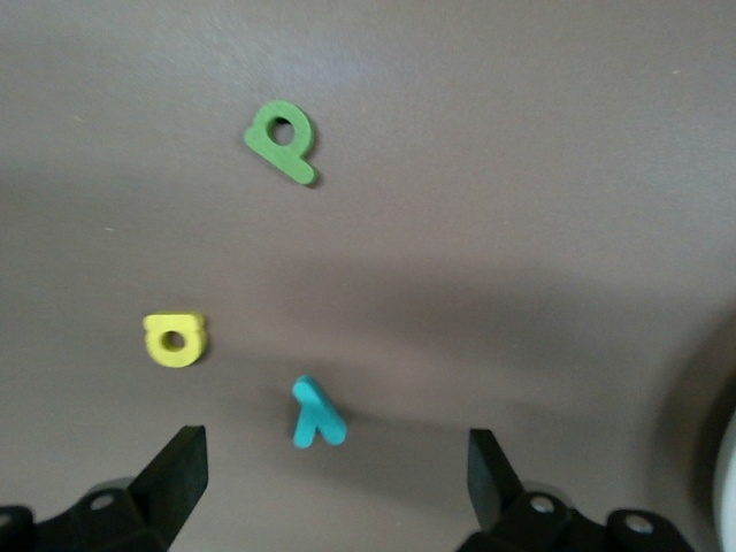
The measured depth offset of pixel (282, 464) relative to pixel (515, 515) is 115 mm.
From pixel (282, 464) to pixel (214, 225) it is 118 mm.
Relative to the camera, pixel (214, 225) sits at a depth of 195 mm.
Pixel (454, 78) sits 178 mm from the camera.
